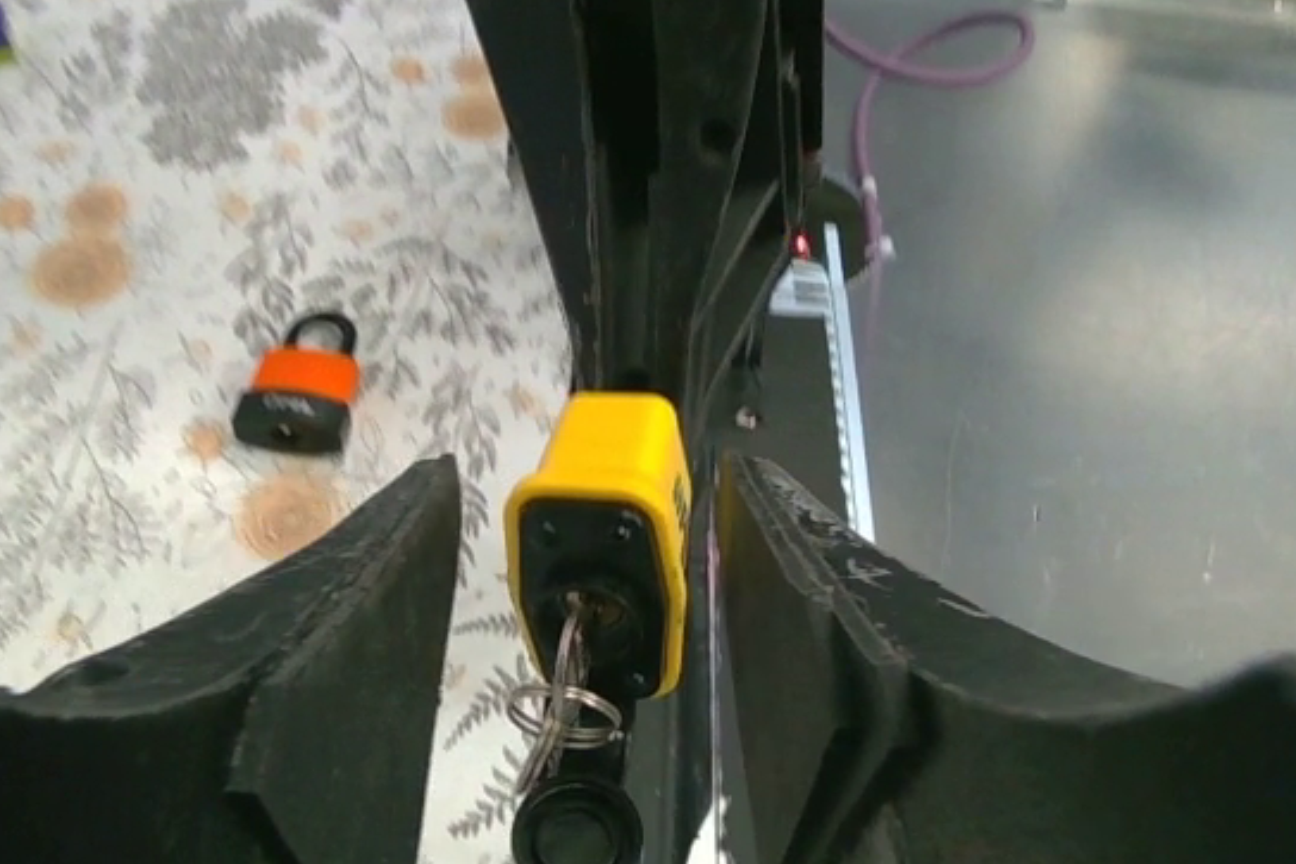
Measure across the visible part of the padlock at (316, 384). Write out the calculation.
Actual span ≈ 4.3 cm
Opposite edges: (256, 371), (356, 393)
Span in pixels = √((356 - 256)² + (393 - 371)²) = 102 px
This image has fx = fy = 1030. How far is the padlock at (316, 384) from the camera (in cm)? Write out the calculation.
Distance from the camera = focal length × actual span / span in pixels = 1030 × 4.3 / 102 = 43.4 cm
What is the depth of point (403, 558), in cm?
10.2
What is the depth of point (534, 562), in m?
0.174
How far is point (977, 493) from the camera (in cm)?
45.2
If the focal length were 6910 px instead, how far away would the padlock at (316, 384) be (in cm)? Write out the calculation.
Distance from the camera = focal length × actual span / span in pixels = 6910 × 4.3 / 102 = 291.3 cm
